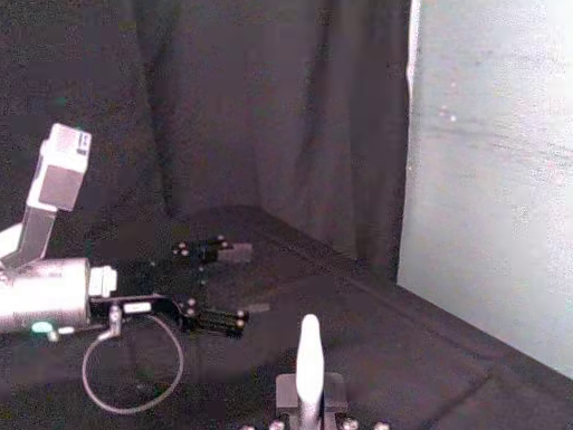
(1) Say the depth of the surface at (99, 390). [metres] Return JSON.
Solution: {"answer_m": 0.408}
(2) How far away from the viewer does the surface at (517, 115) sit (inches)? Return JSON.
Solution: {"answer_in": 27.7}
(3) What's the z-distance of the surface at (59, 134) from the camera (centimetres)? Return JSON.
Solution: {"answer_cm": 27.4}
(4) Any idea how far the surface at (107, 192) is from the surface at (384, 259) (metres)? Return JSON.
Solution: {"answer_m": 0.568}
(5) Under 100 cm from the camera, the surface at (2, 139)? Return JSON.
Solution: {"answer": true}
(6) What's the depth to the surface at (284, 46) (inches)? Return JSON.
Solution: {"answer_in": 30.5}
